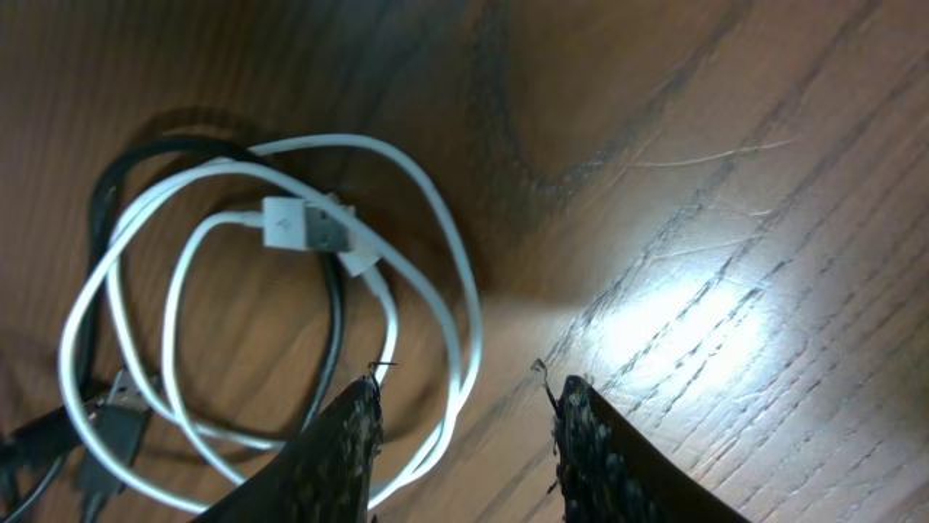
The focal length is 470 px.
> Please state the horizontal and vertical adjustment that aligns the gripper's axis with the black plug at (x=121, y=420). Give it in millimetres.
left 119 millimetres, down 48 millimetres
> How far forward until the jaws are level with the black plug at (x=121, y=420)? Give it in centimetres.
5.3 centimetres
